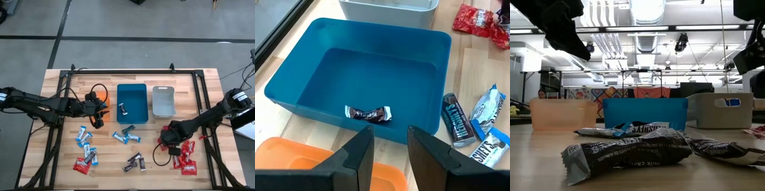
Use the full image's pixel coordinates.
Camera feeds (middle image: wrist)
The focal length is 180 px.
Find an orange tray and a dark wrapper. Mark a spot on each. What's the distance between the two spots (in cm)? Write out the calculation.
Orange tray: at (307, 160), depth ≈ 27.2 cm
Dark wrapper: at (368, 114), depth ≈ 28.3 cm
Offset across the image ≈ 11.7 cm
Depth offset = 28.3 − 27.2 = 1.1 cm
Distance = √(offset across the image² + depth offset²) = √(11.7² + 1.1²) = 11.8 cm
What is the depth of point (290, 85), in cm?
30.8
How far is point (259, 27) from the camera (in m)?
1.90
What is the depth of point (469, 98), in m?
0.30
